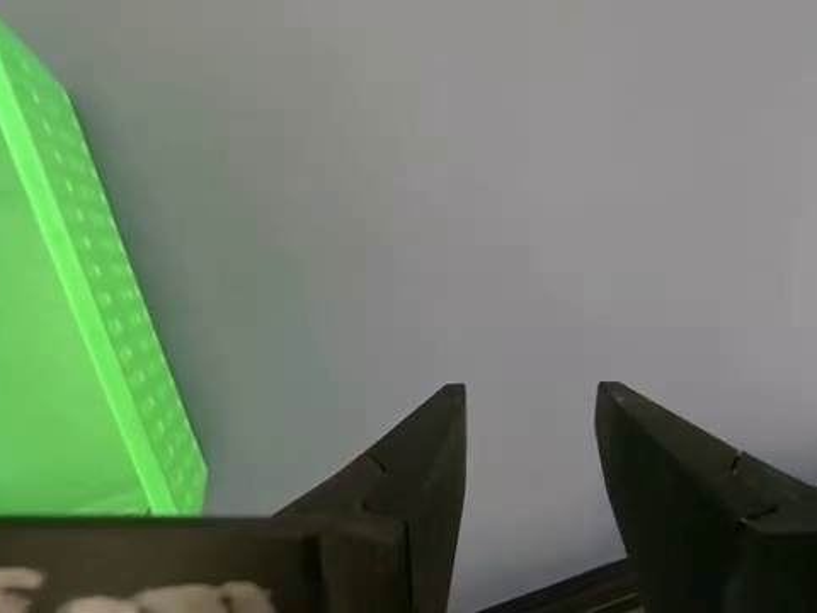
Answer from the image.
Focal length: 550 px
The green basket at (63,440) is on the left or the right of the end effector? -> Left
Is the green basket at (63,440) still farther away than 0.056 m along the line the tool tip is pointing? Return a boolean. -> False
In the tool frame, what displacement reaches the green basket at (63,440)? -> Left by 0.127 m; down by 0.032 m; forward by 0.035 m
